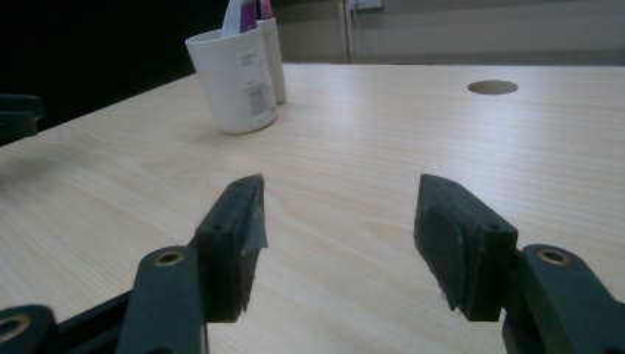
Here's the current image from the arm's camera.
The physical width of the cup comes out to sixty-eight millimetres.
